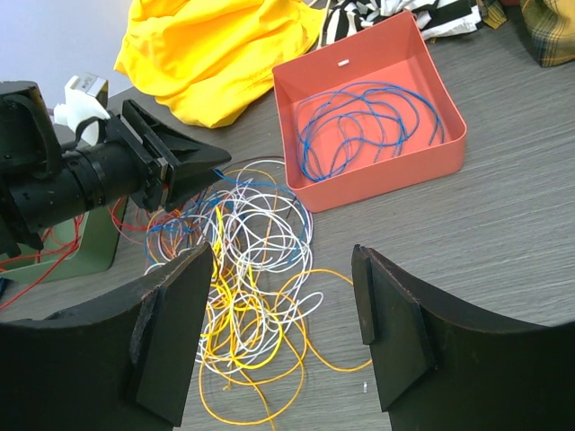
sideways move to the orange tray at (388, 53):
Right 131mm
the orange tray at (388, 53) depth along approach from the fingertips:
373mm
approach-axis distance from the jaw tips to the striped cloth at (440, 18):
379mm
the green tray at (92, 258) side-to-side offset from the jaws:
Left 267mm
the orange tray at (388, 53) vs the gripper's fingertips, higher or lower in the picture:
Higher
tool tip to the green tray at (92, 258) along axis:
179mm
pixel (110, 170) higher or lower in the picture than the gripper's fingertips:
Higher
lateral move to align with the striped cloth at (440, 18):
Right 187mm
